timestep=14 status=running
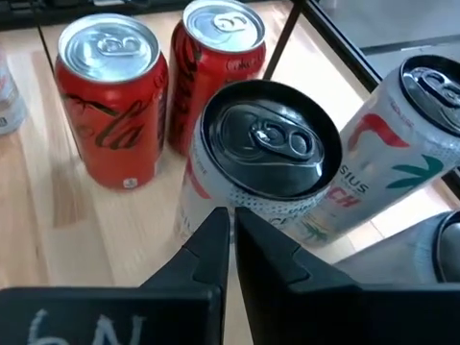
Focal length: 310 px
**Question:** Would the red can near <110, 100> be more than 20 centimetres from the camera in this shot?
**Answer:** No.

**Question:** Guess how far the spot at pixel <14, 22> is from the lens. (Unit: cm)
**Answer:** 37.3

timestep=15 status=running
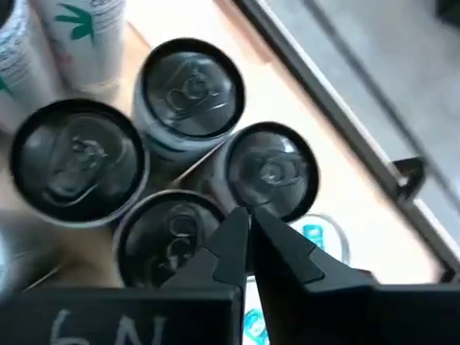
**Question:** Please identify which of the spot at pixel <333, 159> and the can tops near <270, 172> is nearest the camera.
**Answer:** can tops near <270, 172>

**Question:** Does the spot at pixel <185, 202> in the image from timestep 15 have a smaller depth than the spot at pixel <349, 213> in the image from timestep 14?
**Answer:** Yes.

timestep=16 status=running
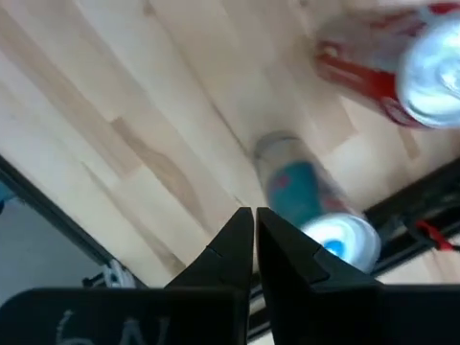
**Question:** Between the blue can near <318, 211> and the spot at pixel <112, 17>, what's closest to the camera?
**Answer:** blue can near <318, 211>

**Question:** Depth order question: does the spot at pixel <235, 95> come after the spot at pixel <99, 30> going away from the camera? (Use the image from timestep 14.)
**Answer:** No.

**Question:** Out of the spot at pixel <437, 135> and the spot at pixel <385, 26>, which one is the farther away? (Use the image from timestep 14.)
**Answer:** spot at pixel <385, 26>

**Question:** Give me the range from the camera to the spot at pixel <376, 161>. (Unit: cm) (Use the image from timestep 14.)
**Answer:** 17.0

